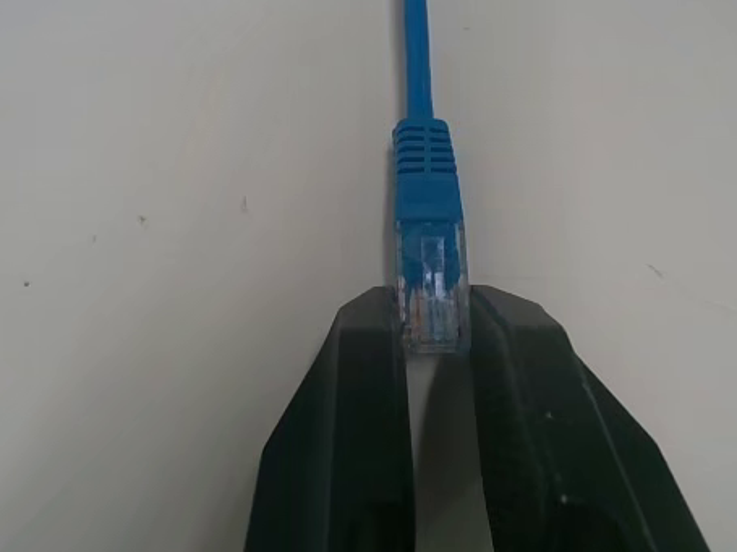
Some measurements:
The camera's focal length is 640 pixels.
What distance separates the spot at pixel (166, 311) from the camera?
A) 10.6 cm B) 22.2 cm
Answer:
A)
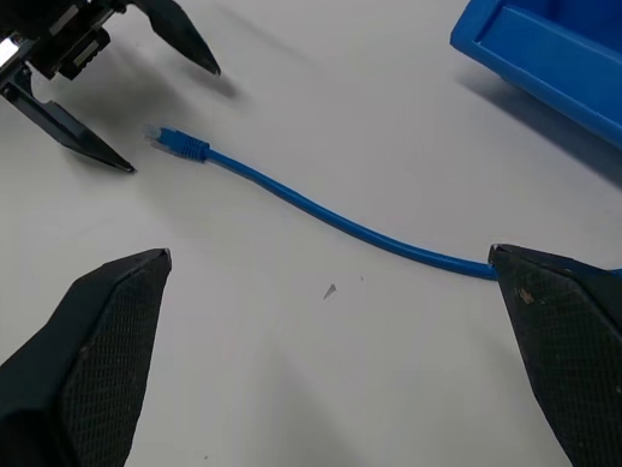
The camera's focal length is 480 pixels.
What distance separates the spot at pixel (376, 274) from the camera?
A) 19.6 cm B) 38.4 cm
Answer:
A)
